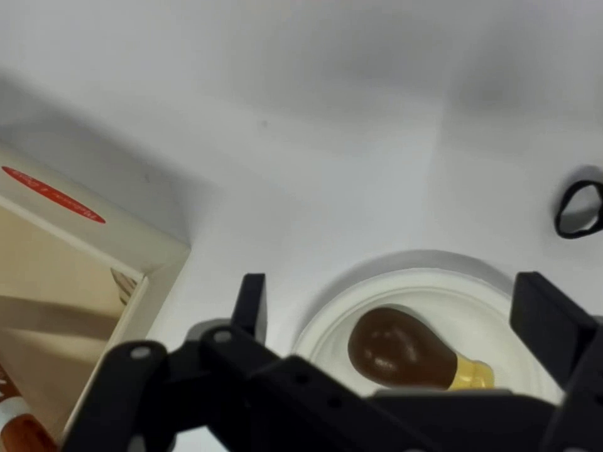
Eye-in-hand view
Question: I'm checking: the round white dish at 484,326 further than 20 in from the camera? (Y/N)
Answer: N

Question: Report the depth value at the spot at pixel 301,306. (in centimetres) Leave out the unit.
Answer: 26.7

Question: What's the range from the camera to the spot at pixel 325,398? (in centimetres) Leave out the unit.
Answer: 8.6

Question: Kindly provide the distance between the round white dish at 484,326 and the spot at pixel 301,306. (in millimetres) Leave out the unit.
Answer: 103

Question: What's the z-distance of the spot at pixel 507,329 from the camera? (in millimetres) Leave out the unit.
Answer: 252

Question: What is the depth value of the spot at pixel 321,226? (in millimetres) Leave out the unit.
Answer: 258

